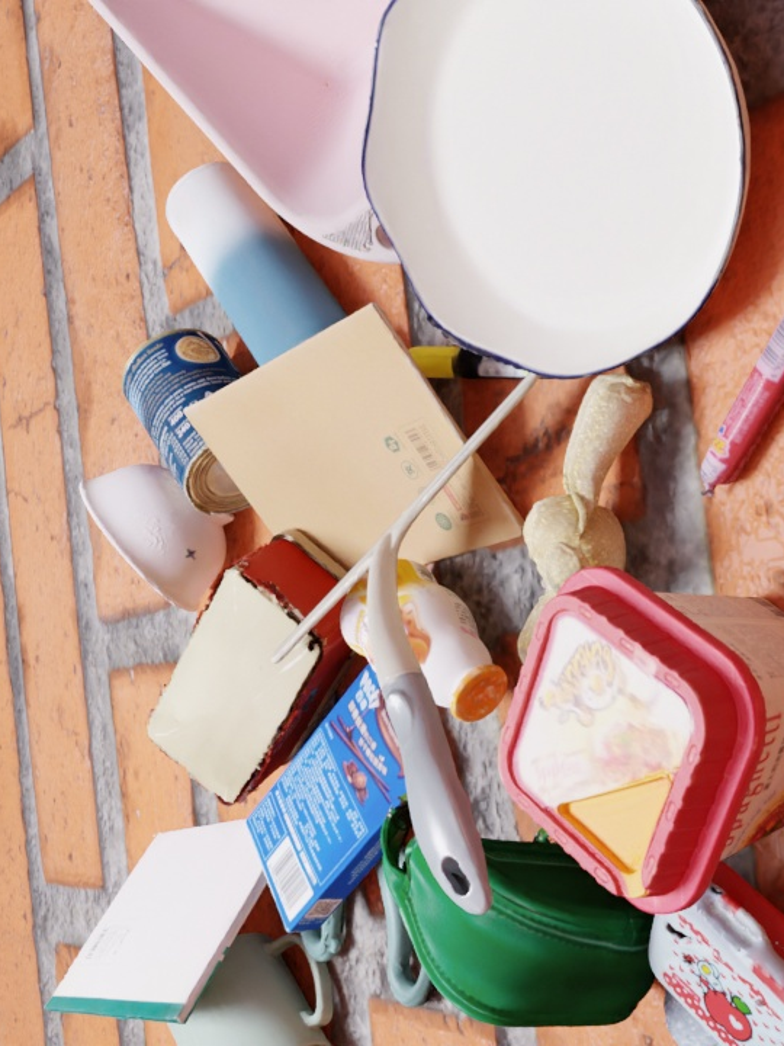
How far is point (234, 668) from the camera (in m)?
0.796
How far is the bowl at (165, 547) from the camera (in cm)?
92.9
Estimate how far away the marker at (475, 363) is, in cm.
73.6
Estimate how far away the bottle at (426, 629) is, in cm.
74.0
